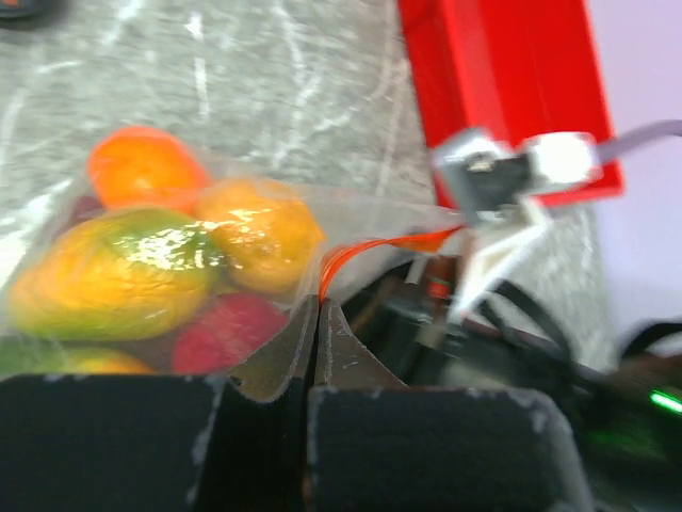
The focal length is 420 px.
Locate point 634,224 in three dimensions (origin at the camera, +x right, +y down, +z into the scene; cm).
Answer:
(46.5, -5.4, 65.0)

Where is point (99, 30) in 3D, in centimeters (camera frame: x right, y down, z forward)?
(-17.6, -16.7, 30.2)

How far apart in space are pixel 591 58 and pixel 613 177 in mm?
160

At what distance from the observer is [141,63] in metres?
0.314

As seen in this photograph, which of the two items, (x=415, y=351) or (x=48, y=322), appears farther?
(x=48, y=322)

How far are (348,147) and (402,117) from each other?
0.279 ft

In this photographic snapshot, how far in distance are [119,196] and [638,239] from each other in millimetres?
723

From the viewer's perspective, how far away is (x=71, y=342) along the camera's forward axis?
201 mm

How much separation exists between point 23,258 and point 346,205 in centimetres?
25.0

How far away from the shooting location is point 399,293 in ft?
0.500

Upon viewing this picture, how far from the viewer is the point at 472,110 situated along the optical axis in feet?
1.292

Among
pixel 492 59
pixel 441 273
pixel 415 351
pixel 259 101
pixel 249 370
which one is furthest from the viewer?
pixel 492 59

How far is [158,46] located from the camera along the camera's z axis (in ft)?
1.058

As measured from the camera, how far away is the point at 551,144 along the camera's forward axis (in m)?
0.144

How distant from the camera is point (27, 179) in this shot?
269 millimetres

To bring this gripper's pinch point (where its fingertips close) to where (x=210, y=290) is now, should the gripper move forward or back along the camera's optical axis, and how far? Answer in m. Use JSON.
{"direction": "forward", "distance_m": 0.076}

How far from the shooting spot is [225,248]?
0.230 meters

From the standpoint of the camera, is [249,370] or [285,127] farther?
[285,127]

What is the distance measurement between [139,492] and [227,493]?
0.015 meters

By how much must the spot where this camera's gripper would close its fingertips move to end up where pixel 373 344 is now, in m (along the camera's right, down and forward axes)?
(0.018, 0.013, 0.000)

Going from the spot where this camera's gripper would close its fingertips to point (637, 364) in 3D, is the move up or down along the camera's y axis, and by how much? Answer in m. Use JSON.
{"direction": "down", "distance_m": 0.019}

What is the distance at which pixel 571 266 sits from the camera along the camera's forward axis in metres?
0.598

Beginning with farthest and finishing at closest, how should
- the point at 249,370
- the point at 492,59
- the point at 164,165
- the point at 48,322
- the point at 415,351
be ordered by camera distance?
the point at 492,59
the point at 164,165
the point at 48,322
the point at 415,351
the point at 249,370

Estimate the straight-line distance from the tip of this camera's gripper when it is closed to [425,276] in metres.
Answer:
0.049

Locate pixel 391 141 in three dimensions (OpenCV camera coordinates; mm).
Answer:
(55, -124, 440)

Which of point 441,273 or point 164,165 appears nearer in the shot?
point 441,273

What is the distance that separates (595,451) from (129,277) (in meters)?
0.211
